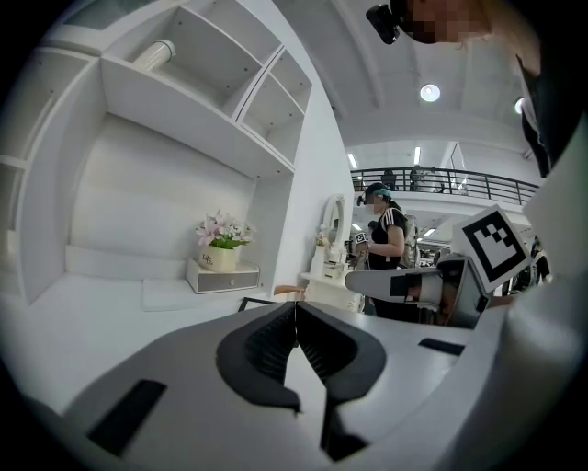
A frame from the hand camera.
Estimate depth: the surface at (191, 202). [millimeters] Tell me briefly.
The range from the camera to the surface at (191, 202) is 449 millimeters.

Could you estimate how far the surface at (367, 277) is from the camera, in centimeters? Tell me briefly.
From the viewpoint of this photo, the surface at (367, 277) is 13.7 centimeters away.

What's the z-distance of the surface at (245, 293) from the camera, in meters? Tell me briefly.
The estimated depth of the surface at (245, 293) from the camera is 0.460 meters.

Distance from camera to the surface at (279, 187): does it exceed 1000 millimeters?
no

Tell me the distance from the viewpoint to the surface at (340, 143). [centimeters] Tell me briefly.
The camera sees the surface at (340, 143) at a depth of 163.2 centimeters.

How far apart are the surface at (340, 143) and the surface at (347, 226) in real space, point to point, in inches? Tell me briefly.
The straight-line distance between the surface at (340, 143) and the surface at (347, 226) is 47.6 inches.

